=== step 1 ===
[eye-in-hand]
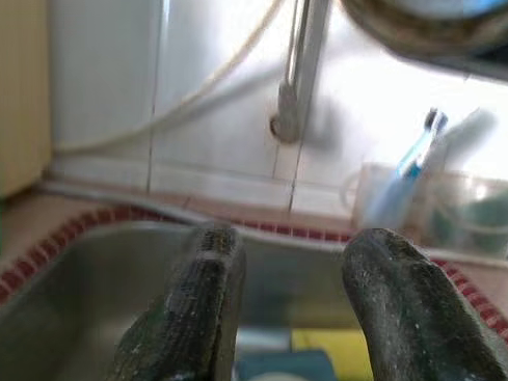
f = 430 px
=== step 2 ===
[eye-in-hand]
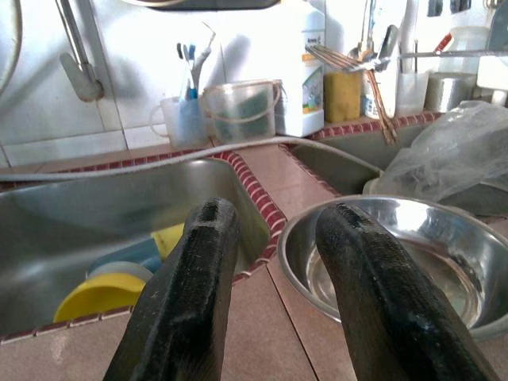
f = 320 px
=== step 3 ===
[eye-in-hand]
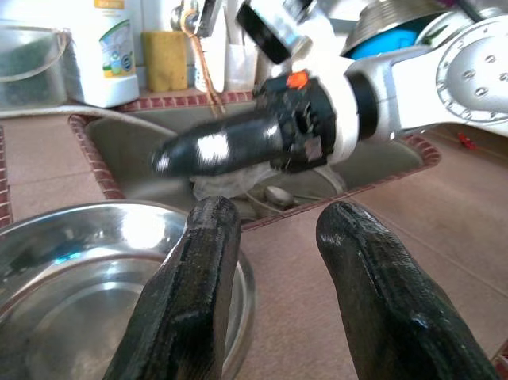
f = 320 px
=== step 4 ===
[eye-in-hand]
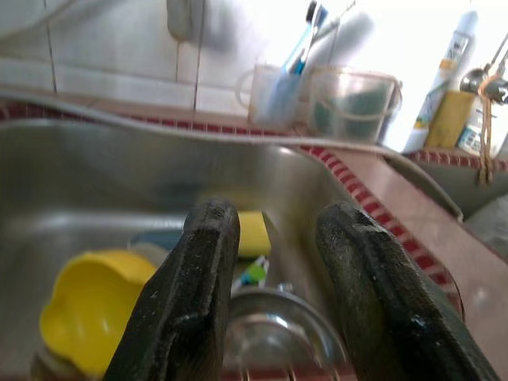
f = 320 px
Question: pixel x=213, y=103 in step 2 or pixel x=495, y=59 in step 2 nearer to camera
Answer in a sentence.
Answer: Pixel x=213, y=103 in step 2 is nearer the lens.

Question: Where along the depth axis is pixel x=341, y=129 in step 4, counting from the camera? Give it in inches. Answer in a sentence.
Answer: That's 16.1 inches.

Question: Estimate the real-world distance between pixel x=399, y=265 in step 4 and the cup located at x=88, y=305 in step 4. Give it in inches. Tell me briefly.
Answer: Straight line: 10.6 inches.

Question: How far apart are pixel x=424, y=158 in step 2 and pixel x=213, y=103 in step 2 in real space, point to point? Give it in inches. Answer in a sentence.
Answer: My estimate is 14.2 inches.

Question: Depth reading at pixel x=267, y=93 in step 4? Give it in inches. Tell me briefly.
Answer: About 16.7 inches.

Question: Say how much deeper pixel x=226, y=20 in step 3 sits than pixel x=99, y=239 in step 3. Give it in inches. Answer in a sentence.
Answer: The gap is 12.5 inches.

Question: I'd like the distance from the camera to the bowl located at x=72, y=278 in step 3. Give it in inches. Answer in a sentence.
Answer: The depth is 6.8 inches.

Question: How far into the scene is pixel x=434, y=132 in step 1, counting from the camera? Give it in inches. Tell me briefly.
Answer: Approximately 17.5 inches.

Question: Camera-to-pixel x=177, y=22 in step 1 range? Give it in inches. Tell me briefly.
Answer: Looks like 19.6 inches.

